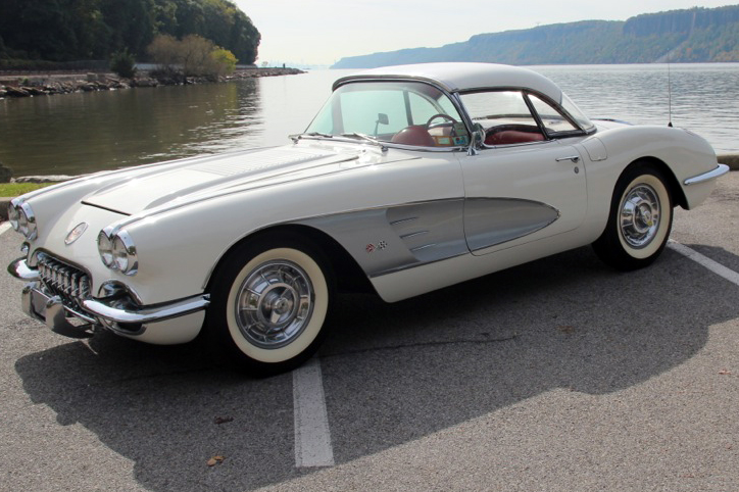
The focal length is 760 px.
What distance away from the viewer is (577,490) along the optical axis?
8.92ft

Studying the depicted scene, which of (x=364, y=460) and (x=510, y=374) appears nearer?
(x=364, y=460)

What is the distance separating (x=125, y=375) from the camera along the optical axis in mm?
3810

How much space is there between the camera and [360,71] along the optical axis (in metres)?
5.23

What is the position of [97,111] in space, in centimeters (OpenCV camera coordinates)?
(-1539, -760, 4257)

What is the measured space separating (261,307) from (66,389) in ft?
3.36

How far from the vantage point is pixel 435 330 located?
4.34 metres

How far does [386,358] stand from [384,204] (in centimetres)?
80

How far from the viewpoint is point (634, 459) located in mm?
2913

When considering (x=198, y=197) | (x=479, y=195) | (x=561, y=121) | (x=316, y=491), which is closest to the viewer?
(x=316, y=491)

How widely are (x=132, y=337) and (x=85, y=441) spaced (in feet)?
1.61

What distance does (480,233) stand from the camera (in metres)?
4.37

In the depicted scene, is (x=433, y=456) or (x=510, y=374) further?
(x=510, y=374)

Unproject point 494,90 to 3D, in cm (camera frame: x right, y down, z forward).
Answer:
(81, -101, 489)

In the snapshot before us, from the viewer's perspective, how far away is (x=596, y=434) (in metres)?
3.11

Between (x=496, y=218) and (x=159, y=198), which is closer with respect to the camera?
(x=159, y=198)

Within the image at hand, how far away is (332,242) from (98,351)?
1.44m

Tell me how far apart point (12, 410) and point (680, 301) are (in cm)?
376

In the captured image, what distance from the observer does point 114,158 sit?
71.9 ft

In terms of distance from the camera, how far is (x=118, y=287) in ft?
11.2

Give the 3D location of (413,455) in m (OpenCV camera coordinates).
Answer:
(0.17, 0.82, 2.98)

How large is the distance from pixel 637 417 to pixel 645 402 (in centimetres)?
17

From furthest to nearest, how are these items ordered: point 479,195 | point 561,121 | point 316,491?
point 561,121 → point 479,195 → point 316,491
